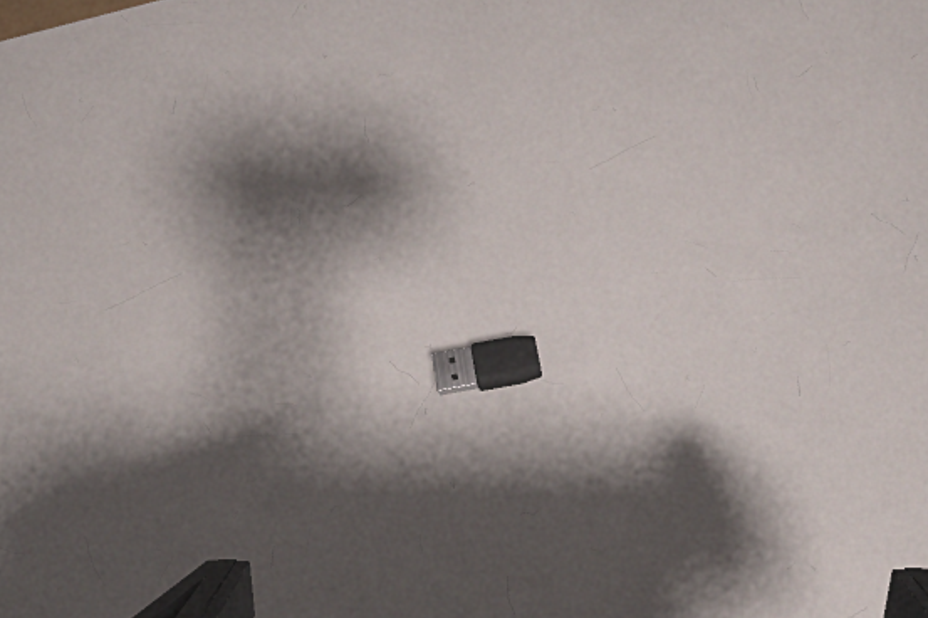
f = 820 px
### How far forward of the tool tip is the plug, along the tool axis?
roughly 0.113 metres

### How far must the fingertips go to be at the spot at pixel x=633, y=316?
roughly 0.133 metres

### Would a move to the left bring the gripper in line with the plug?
yep

